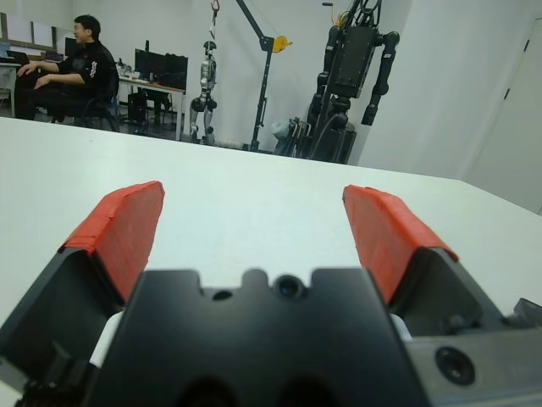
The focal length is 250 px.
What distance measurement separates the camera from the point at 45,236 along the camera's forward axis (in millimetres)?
242

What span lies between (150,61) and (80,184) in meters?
3.324

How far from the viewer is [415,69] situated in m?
2.423

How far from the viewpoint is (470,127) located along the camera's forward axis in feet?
8.535

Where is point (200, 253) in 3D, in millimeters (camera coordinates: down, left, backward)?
(41, 55, -255)

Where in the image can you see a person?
(69, 68)

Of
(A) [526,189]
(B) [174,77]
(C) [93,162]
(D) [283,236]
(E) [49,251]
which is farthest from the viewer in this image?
(B) [174,77]

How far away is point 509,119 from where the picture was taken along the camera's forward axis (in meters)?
2.426

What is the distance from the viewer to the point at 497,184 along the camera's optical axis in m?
2.476

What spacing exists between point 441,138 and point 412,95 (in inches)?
22.59

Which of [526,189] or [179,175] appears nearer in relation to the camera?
[179,175]

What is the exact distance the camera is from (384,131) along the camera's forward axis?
2.650 metres

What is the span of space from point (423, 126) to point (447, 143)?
13.23 inches

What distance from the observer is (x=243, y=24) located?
246.5 centimetres

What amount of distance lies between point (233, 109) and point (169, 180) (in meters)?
2.596

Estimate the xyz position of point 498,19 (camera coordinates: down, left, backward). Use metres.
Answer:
(-1.795, -2.263, -2.220)

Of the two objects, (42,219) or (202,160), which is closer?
(42,219)

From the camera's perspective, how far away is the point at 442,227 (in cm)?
42.2
